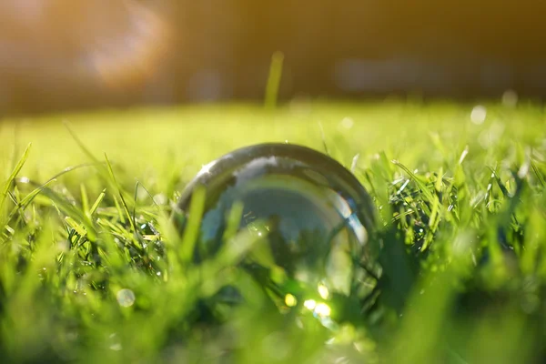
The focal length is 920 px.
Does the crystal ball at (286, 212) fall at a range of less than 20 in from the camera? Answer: yep
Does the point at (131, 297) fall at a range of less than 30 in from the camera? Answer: yep
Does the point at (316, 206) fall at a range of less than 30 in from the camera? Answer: yep
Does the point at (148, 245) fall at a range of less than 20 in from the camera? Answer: yep
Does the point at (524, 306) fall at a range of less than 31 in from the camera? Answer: yep
